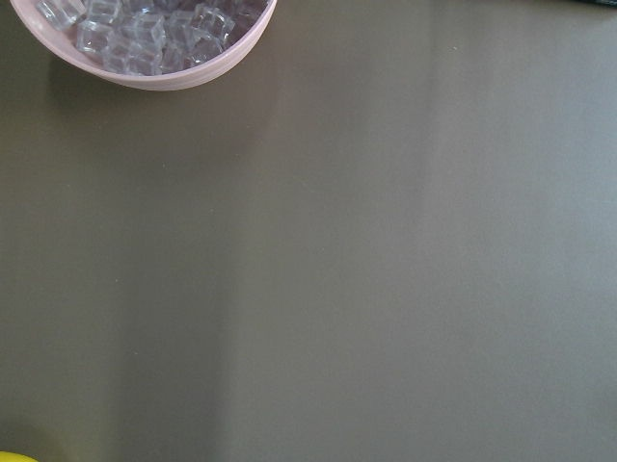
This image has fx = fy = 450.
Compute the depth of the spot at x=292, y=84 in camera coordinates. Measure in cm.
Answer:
40.2
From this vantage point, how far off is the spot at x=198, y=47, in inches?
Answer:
13.7
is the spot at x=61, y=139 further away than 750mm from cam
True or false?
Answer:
false
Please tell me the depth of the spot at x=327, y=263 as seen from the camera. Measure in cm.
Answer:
39.5
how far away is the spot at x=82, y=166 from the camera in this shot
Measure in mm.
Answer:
391
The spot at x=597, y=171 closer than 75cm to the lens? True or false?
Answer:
true
